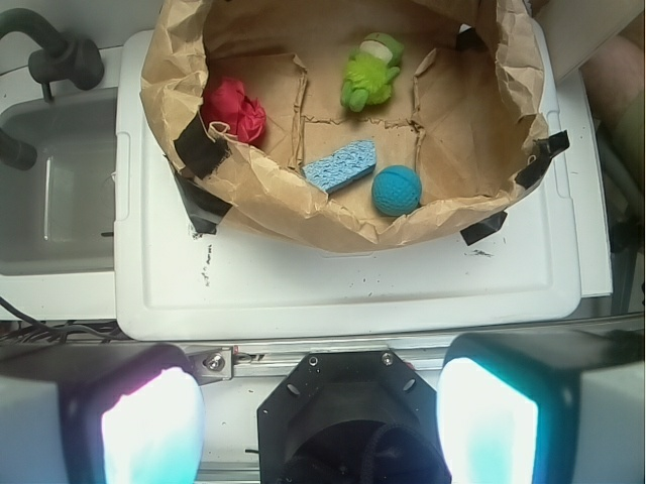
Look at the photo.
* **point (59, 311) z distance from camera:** 0.305 meters
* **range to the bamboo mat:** no bamboo mat in view
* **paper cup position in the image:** not in this picture
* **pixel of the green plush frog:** (370, 72)
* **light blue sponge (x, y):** (339, 164)
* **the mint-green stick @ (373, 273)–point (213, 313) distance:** not visible
